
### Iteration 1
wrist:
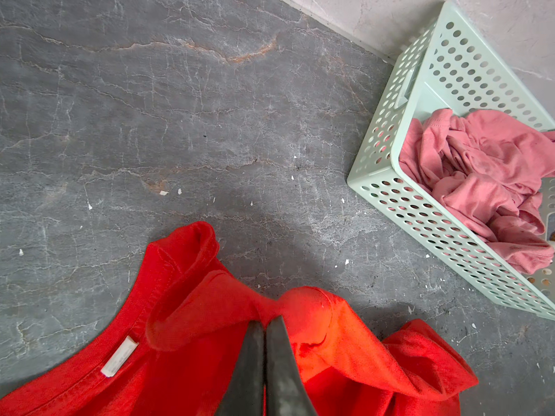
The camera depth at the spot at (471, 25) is 30.6 centimetres.
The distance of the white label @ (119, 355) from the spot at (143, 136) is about 17.5 centimetres.
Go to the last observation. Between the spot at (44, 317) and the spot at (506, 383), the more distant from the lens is the spot at (506, 383).

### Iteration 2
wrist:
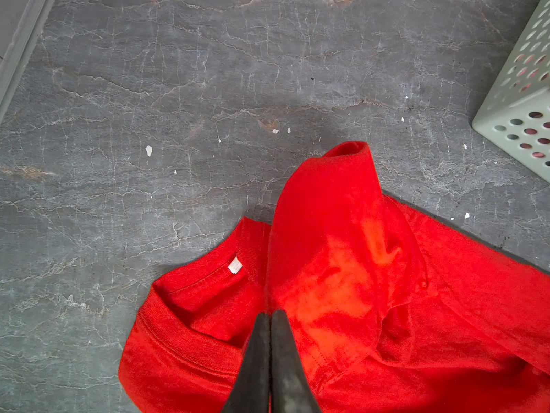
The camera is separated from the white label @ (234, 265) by 21.7 centimetres.
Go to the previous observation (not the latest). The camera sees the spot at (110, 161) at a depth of 20.1 centimetres.

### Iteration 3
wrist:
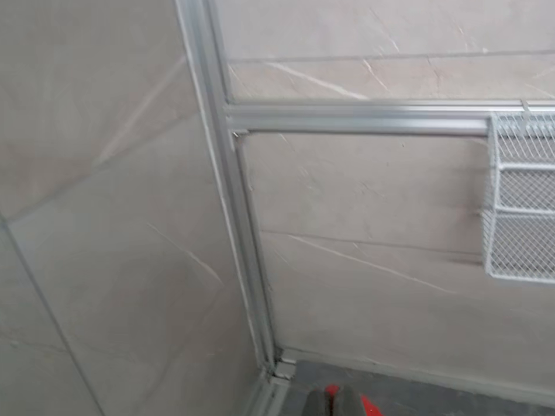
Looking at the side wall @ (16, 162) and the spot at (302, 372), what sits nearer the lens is the side wall @ (16, 162).
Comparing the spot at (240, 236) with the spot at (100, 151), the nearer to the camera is the spot at (100, 151).

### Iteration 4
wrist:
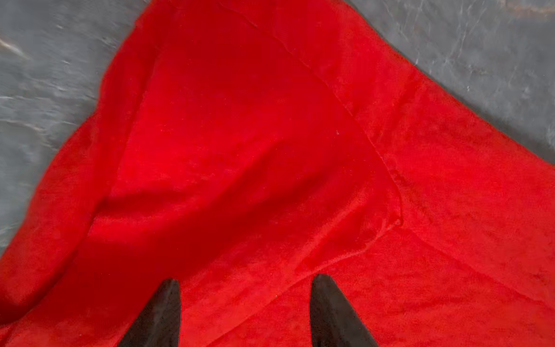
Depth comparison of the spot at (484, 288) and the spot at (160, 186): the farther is the spot at (484, 288).
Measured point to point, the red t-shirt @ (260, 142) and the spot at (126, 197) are 8.1 centimetres apart.
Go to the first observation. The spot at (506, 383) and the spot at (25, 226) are 60.7 centimetres apart.

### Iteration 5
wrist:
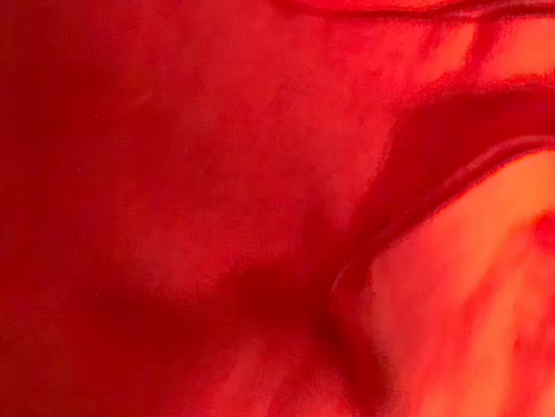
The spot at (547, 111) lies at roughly 14.1 centimetres from the camera.
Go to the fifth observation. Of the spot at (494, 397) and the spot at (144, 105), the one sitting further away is the spot at (494, 397).
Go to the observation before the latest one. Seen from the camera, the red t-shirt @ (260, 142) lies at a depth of 19.4 centimetres.
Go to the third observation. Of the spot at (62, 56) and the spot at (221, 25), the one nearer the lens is the spot at (62, 56).
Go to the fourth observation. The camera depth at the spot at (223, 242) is 18.7 centimetres.
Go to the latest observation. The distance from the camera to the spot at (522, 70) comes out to 13.9 centimetres.
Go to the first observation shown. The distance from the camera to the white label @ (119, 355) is 18.0 centimetres.
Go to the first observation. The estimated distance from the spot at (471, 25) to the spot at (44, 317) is 54.0 centimetres.
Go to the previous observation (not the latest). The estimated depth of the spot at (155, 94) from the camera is 16.2 centimetres.
